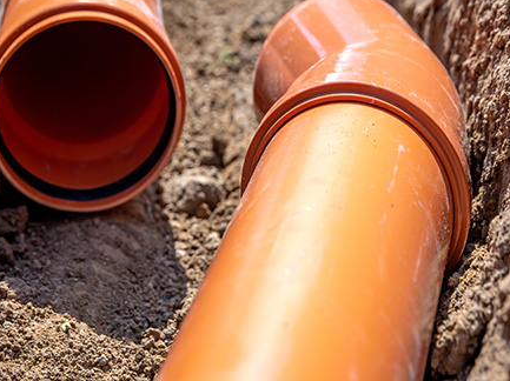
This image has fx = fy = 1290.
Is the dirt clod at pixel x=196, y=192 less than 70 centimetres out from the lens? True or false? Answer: false
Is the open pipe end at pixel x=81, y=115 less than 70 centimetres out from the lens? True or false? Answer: false
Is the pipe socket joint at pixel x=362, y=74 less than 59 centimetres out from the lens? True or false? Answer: false
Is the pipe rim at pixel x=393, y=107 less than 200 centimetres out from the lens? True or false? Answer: true
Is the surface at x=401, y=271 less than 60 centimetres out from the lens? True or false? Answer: false
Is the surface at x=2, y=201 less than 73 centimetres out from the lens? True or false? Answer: false
